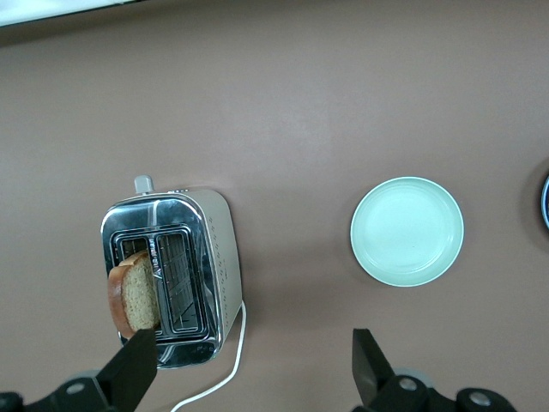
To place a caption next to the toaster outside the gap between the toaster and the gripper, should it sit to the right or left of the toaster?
left
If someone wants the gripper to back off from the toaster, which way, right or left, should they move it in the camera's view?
right
